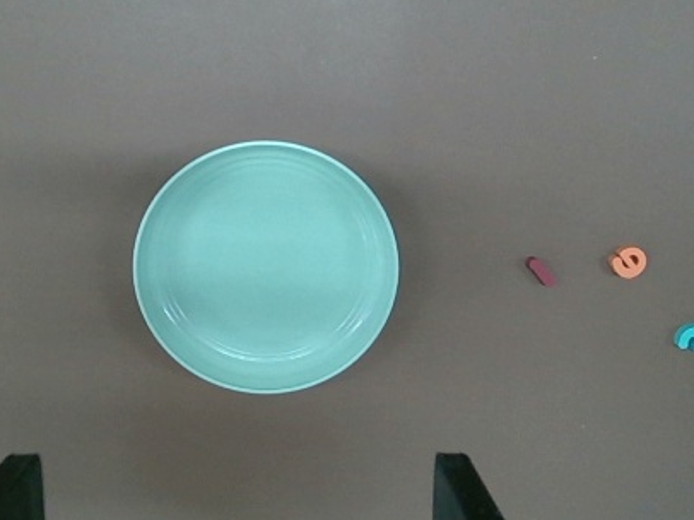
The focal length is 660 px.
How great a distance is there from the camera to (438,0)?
47.3 cm

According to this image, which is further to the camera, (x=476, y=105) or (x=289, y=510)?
(x=289, y=510)

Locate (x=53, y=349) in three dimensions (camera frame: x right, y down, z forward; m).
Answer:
(-0.237, 0.073, 0.518)

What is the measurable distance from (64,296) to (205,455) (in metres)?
0.18

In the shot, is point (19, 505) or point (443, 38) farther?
point (443, 38)

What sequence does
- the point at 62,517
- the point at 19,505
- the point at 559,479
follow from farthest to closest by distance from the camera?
the point at 559,479, the point at 62,517, the point at 19,505

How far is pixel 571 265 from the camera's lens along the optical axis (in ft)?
1.79

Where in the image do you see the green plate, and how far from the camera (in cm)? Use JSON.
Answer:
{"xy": [267, 267], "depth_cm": 51.5}

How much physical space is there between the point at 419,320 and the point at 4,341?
1.098 ft

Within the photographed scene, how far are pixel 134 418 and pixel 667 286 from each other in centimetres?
44.8

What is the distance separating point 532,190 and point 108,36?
0.34 metres

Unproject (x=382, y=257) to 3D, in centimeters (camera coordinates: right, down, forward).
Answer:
(2.5, -0.3, 50.6)

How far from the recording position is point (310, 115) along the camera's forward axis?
1.599 feet

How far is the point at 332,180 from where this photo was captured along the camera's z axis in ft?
1.62

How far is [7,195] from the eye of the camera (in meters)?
0.48

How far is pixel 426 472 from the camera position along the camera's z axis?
1.932 ft

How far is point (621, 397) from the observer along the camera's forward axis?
1.927ft

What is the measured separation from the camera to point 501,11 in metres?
0.48
